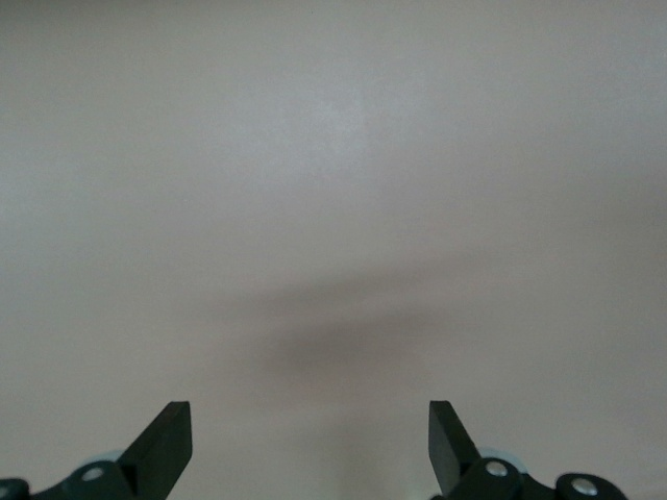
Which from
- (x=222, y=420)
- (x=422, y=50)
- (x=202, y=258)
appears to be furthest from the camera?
(x=222, y=420)

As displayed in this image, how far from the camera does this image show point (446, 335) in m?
0.607

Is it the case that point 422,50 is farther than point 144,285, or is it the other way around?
point 144,285

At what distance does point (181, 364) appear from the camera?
0.616 m

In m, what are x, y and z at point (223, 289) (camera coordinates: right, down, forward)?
(-0.167, 0.051, 0.596)

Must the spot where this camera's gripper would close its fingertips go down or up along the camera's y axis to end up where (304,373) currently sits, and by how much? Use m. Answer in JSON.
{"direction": "down", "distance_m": 0.120}

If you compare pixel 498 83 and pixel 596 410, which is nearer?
pixel 498 83

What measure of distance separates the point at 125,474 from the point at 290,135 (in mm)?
502

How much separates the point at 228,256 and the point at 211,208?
7.3 cm

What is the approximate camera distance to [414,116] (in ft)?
1.821

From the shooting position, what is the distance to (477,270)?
23.23 inches

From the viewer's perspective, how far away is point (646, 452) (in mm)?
637

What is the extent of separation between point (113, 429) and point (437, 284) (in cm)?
55.5

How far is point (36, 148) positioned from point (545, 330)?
784 millimetres

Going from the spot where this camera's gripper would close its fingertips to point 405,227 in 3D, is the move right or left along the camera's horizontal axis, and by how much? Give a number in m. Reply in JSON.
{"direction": "right", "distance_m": 0.109}

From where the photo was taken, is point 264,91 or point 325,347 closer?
point 264,91

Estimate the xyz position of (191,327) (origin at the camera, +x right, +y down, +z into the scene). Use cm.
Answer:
(-21.9, 11.0, 60.6)

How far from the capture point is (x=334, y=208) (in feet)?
1.890

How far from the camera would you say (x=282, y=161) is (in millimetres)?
566

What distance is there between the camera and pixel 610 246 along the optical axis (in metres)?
0.583

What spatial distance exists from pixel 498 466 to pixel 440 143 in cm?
51.3

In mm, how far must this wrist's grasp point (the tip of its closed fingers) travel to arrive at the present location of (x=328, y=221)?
429

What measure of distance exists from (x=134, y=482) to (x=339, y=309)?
491mm

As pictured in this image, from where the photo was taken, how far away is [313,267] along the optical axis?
0.590m

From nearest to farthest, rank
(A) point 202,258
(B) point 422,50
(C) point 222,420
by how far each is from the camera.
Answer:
1. (B) point 422,50
2. (A) point 202,258
3. (C) point 222,420

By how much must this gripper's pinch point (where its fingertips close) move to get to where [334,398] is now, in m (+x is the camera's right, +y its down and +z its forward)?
(0.006, 0.161, 0.460)

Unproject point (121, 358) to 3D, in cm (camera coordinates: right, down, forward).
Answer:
(-33.0, 16.0, 61.5)
